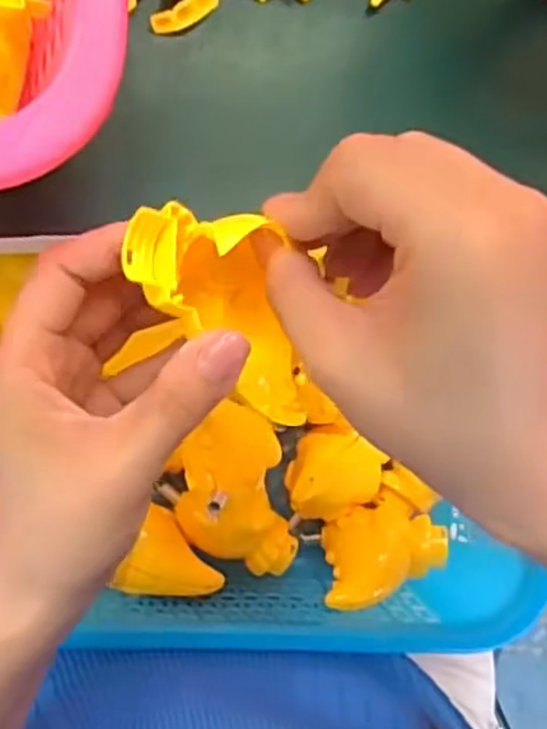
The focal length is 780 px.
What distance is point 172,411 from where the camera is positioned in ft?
0.746

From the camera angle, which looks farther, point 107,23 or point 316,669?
point 316,669

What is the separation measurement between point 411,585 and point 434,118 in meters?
0.252

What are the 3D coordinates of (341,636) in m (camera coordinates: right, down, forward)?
(0.033, 0.135, 0.376)

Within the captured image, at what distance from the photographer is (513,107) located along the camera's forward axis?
1.403 feet

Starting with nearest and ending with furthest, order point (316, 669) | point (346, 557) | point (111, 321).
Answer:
point (111, 321)
point (316, 669)
point (346, 557)

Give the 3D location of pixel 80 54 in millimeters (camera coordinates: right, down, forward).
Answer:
(-56, -87, 232)

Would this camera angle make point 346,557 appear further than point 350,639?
Yes

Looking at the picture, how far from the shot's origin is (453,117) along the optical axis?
43.6 cm

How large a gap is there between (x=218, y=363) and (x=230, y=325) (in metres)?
0.045

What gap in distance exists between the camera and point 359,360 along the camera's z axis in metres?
0.221

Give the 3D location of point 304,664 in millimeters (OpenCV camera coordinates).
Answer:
(15, 148, 372)

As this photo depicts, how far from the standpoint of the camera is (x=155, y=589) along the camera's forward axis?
1.249ft

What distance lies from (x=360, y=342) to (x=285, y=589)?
242mm

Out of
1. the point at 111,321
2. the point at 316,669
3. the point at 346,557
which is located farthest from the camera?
the point at 346,557

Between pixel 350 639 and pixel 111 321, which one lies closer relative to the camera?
pixel 111 321

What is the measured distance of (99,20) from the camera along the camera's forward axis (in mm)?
234

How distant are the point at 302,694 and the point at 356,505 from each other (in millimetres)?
110

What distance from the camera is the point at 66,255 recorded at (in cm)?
24.9

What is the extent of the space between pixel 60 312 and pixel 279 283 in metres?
0.071

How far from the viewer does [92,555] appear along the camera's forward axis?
23.5 centimetres

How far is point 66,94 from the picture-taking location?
8.97 inches

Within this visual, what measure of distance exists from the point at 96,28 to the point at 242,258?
8.1 centimetres
